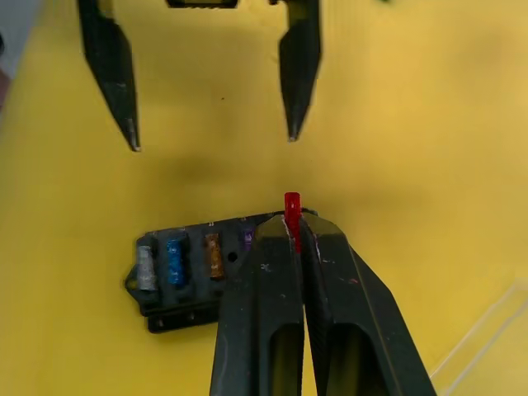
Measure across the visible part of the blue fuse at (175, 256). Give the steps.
True size ~ 2.1 cm
Endpoints: (175, 240), (177, 285)
Size in the image = sqrt((177 - 175)**2 + (285 - 240)**2) = 45 px
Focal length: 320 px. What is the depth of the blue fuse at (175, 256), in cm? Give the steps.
Depth = focal length * true size / size in the image = 320 * 2.1 / 45 = 14.9 cm
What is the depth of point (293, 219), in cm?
9.3
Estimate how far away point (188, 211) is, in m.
0.180
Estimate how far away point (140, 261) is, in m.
0.153
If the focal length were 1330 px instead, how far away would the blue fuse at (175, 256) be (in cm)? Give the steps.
Depth = focal length * true size / size in the image = 1330 * 2.1 / 45 = 62.1 cm
